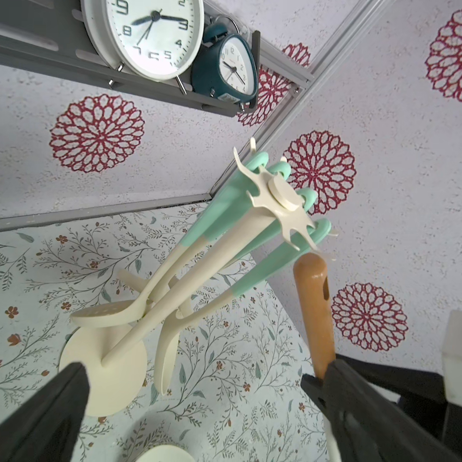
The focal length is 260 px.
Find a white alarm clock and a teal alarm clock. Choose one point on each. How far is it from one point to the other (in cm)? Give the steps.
White alarm clock: pixel (144, 34), depth ≈ 23.8 cm
Teal alarm clock: pixel (224, 66), depth ≈ 34.9 cm
Difference across the image ≈ 8.7 cm
Depth difference = 34.9 - 23.8 = 11.1 cm
Distance = sqrt(difference across the image^2 + depth difference^2) = sqrt(8.7^2 + 11.1^2) = 14.1 cm
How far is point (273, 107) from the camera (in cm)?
68.5
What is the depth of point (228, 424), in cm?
47.6
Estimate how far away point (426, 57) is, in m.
0.505
